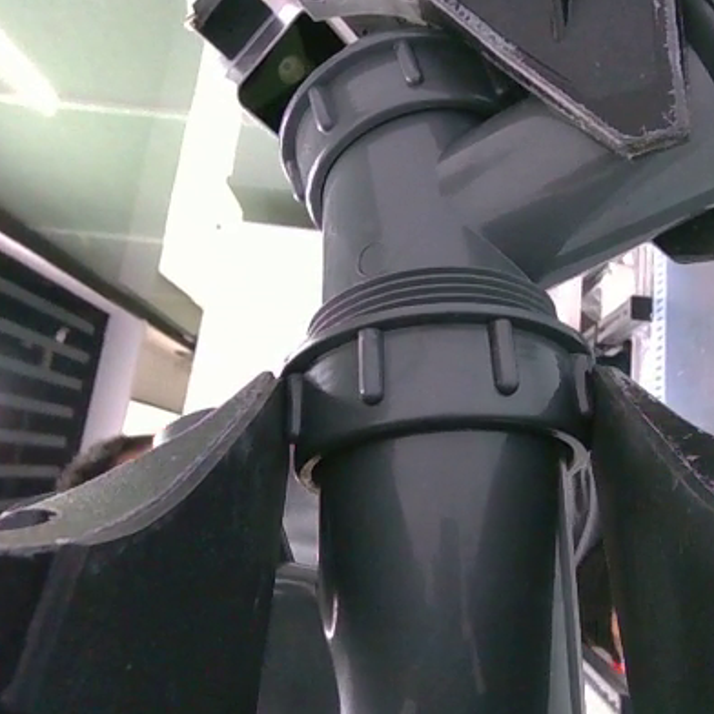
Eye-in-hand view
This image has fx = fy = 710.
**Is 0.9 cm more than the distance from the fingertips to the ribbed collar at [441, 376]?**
no

